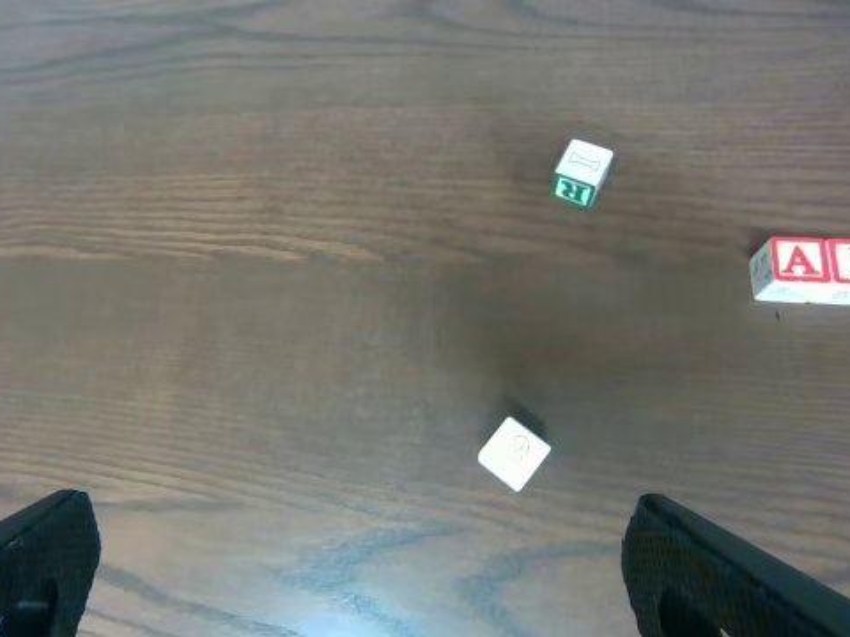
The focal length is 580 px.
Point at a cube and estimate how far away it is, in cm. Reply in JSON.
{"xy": [585, 165], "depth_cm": 38.6}
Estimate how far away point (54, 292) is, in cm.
47.2
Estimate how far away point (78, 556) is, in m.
0.09
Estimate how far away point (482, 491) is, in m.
0.35
